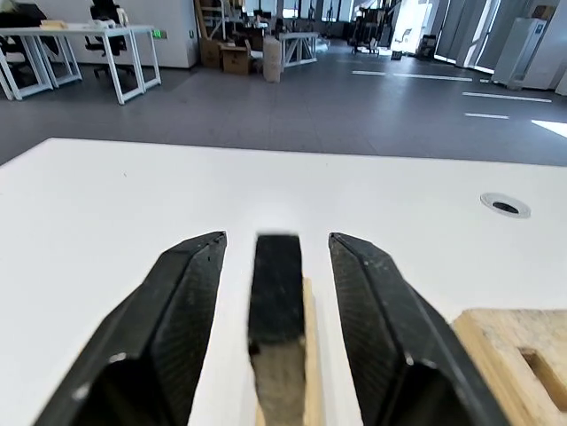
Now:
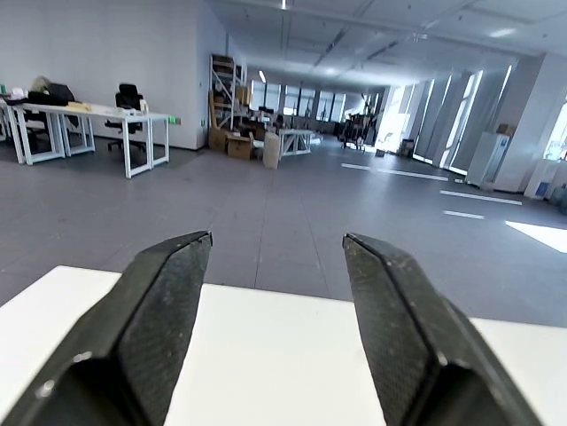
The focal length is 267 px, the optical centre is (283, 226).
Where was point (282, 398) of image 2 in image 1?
[294, 221]
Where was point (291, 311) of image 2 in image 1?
[300, 164]
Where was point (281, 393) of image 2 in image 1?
[292, 218]
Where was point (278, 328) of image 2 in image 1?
[287, 176]
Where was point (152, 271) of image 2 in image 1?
on the gripper
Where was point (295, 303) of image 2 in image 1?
[304, 159]
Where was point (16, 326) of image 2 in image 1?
[12, 181]
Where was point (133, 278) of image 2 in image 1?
on the gripper
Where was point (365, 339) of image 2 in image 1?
on the gripper
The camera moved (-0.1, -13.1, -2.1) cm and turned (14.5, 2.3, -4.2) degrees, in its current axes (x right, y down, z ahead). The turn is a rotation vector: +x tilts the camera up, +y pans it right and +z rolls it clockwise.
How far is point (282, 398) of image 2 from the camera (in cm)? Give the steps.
Match in image 1: (294, 221)
Lens distortion: small
Without the rotation = (294, 221) rotated by (-14.5, -2.3, 4.2) degrees = (281, 290)
Parallax in y = 290 - 398 = -108 px
Pixels from centre = 290 - 226 = 64 px
Depth = (focal length · move down - pixels from centre · move ahead) / parallax = (267 · (-13.1) - 64 · (-2.1)) / (-108) = (-3497.7 - (-134.4)) / (-108) = -3363.3 / (-108) = 31.1 cm
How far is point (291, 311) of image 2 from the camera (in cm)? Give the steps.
Match in image 1: (300, 164)
Lens distortion: small
Without the rotation = (300, 164) rotated by (-14.5, -2.3, 4.2) degrees = (291, 234)
Parallax in y = 234 - 311 = -77 px
Pixels from centre = 234 - 226 = 8 px
Depth = (focal length · move down - pixels from centre · move ahead) / parallax = (267 · (-13.1) - 8 · (-2.1)) / (-77) = (-3497.7 - (-16.8)) / (-77) = -3480.9 / (-77) = 45.2 cm
